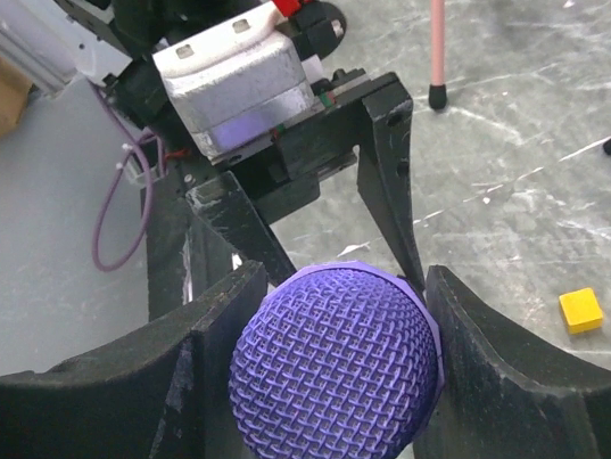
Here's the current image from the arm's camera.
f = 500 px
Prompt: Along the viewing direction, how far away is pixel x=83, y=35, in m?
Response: Around 0.498 m.

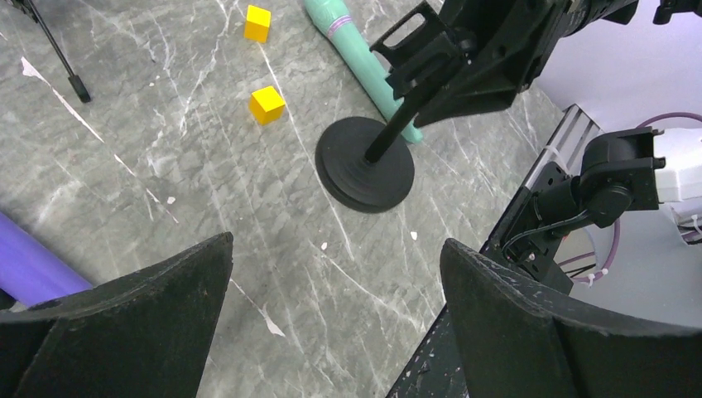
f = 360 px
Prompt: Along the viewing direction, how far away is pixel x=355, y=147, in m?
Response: Around 0.389 m.

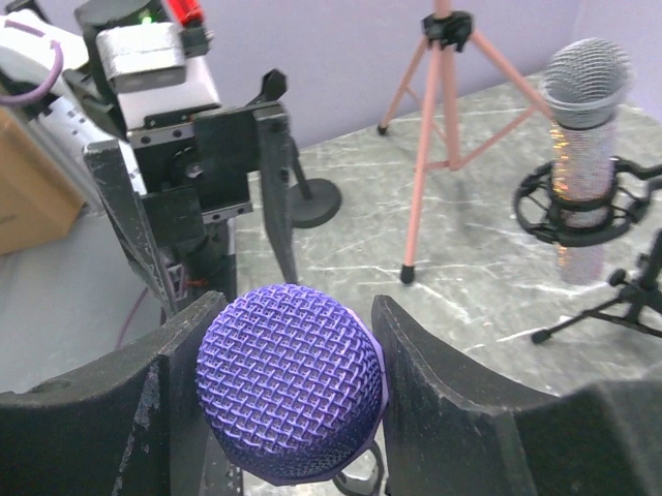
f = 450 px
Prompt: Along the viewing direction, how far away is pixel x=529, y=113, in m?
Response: Around 0.615 m.

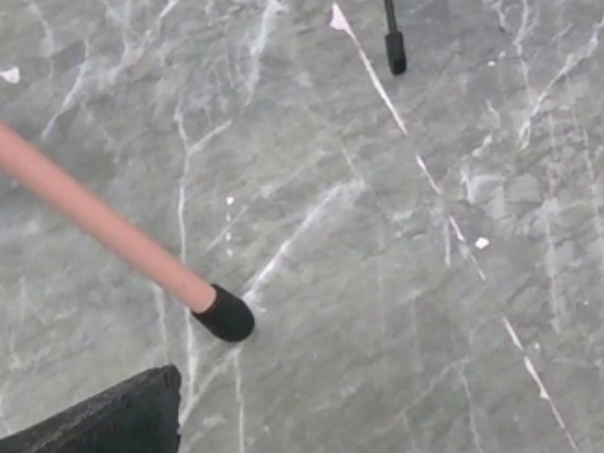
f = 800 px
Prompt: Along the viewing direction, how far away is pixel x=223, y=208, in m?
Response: Around 0.413 m.

